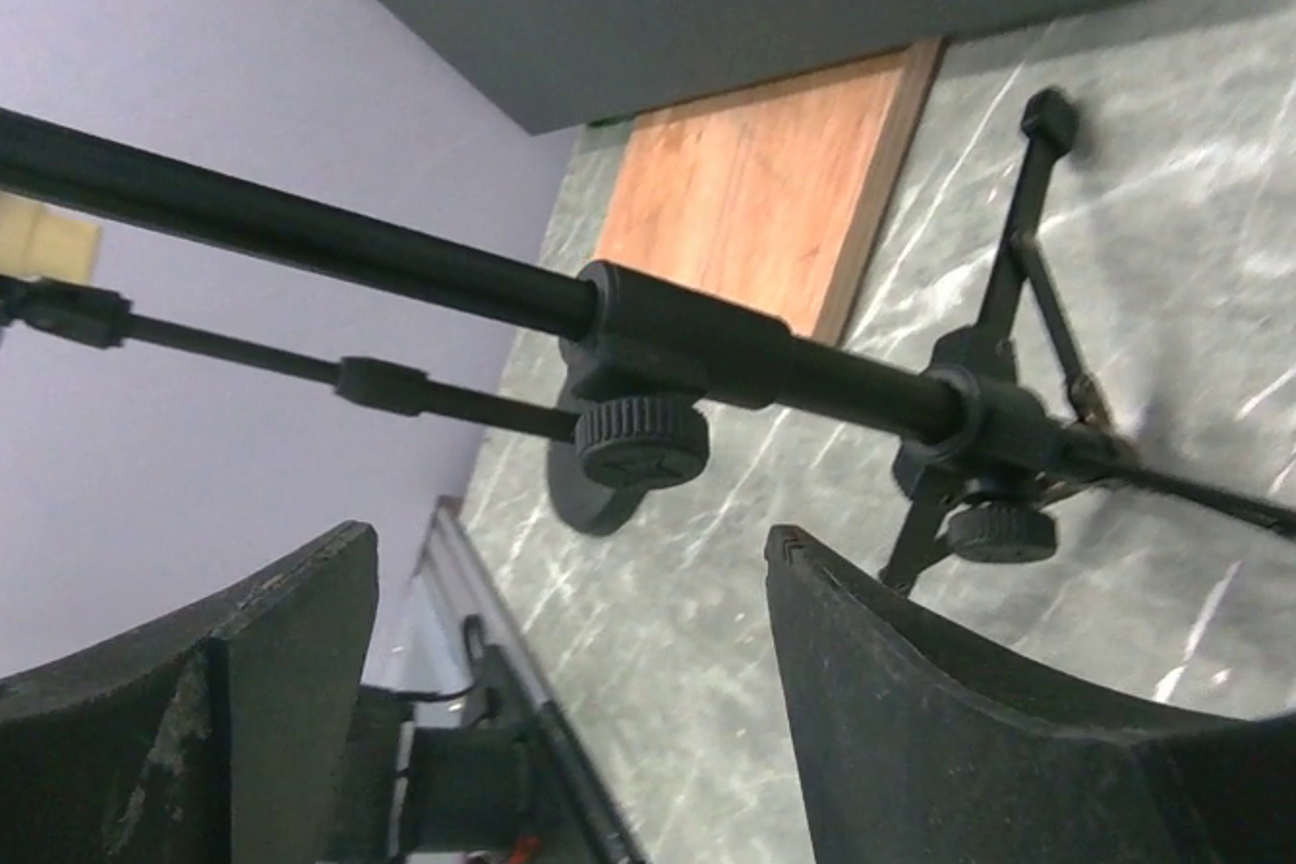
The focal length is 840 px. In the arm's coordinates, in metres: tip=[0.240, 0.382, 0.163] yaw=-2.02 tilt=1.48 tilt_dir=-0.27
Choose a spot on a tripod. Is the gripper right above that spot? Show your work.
Tripod: pixel (668, 348)
Spot straight below the gripper: (1099, 641)
Gap right in the picture ≈ 0.029 m (measured parallel to the ground, though from here the point appears left of the landing spot)
Gap up in the picture ≈ 0.025 m
Picture right, in the arm's axes = (cos(yaw), sin(yaw)) = (cos(-2.02), sin(-2.02)) = (-0.434, -0.901)
Picture up, in the arm's axes = (-sin(yaw), cos(yaw)) = (0.901, -0.434)
Move = gap right × picture right + gap up × picture up = 0.029 × (-0.434, -0.901) + 0.025 × (0.901, -0.434) = (0.010, -0.037) m
Target = tip + move = (0.240, 0.382) + (0.010, -0.037) = (0.250, 0.345) m
Length of the move = √(0.010² + (-0.037)²) = 0.038 m
Lined up (within 0.02 m)? 0.038 ≥ 0.02, so no
